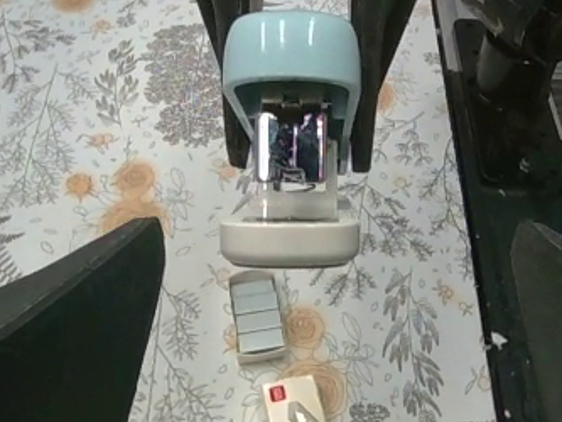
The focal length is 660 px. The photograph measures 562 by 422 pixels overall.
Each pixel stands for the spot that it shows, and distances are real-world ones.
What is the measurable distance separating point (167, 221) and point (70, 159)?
0.323 ft

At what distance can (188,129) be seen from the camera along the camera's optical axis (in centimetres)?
52.7

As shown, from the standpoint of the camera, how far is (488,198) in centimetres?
48.2

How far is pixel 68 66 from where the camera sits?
0.575 metres

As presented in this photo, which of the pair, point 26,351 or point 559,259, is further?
point 559,259

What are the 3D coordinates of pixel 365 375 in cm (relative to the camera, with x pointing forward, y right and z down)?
(40.2, 5.1, 9.8)

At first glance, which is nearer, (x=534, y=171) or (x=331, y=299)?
(x=331, y=299)

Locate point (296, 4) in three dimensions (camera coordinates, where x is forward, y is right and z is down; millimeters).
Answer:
(628, 15, -200)

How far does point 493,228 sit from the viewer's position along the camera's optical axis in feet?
1.531

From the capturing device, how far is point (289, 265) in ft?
0.445

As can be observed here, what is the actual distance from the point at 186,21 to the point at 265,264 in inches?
20.36

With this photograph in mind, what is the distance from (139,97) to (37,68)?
9.7 cm

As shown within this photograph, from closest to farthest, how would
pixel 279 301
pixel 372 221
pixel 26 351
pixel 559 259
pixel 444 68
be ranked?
pixel 26 351
pixel 559 259
pixel 279 301
pixel 372 221
pixel 444 68

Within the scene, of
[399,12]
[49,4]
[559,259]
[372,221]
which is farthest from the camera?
[49,4]

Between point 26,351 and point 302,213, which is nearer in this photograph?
point 26,351

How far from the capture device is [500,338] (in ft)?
1.357

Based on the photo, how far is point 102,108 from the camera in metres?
0.542

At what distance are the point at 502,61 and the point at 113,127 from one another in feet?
1.009

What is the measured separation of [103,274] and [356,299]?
0.330 metres

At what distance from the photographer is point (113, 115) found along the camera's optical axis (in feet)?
1.764

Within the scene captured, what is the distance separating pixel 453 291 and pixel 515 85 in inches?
7.19

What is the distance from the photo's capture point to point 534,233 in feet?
0.430

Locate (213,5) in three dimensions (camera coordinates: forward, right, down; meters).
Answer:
(0.178, -0.018, -0.056)
